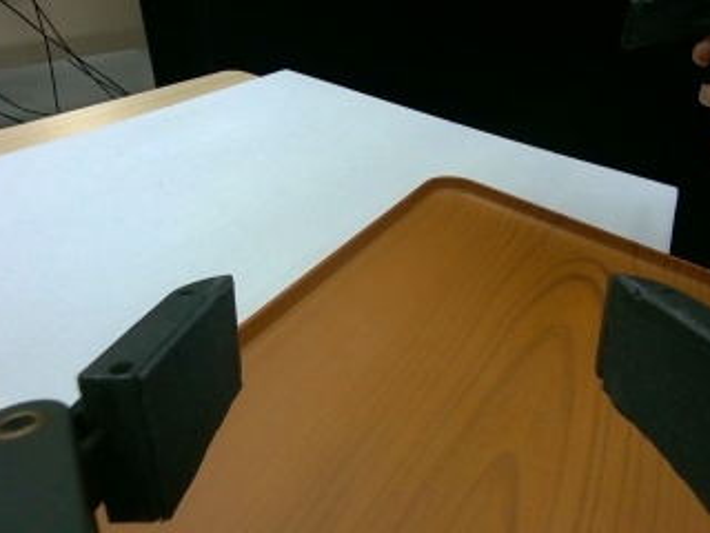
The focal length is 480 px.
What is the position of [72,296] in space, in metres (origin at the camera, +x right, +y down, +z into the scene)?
(-0.170, 0.018, 0.299)

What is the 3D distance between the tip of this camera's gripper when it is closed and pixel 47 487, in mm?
80

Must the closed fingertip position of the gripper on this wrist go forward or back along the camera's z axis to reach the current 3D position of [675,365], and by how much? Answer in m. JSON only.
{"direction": "back", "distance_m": 0.041}

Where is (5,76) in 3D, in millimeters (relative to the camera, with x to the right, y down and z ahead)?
(-1172, -638, 1676)

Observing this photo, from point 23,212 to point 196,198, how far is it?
119 mm

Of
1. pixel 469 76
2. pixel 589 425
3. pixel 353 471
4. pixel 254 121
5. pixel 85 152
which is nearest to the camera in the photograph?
pixel 353 471

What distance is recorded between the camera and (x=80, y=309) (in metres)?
0.291

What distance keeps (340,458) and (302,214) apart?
0.713 ft

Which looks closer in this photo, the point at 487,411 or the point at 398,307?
the point at 487,411

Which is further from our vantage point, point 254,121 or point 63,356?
point 254,121

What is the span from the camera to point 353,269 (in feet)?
1.105

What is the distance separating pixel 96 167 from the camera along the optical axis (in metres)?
0.422

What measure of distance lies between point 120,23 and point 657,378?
2.133 metres

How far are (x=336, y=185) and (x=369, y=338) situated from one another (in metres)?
0.191

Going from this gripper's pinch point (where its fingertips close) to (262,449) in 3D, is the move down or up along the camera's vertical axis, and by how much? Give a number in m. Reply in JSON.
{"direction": "down", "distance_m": 0.077}

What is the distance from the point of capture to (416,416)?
0.804 ft

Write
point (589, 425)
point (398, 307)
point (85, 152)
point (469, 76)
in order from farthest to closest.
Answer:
1. point (469, 76)
2. point (85, 152)
3. point (398, 307)
4. point (589, 425)

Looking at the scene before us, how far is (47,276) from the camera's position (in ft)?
1.019

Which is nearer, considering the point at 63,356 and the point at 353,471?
the point at 353,471

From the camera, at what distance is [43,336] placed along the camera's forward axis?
0.272 metres

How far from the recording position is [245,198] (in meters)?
0.404

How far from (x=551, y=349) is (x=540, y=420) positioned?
5.6 centimetres

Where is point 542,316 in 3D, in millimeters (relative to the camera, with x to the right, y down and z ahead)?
(124, 33, 311)

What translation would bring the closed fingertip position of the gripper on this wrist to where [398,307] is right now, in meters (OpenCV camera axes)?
(0.012, 0.019, 0.196)

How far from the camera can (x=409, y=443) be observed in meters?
0.233

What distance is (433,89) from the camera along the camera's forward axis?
0.925 metres

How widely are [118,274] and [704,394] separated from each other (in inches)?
12.72
